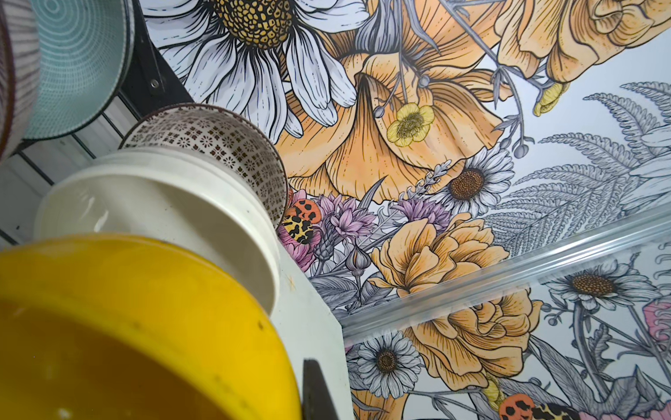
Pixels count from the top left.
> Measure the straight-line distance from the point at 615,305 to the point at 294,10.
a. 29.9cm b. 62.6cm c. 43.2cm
b
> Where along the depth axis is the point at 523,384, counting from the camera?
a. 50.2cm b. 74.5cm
a
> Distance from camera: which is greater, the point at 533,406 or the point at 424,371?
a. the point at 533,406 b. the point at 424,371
b
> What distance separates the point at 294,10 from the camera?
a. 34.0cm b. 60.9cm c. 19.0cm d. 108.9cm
a
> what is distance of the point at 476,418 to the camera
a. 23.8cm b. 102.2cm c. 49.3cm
c
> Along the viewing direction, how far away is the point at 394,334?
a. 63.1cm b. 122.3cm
a
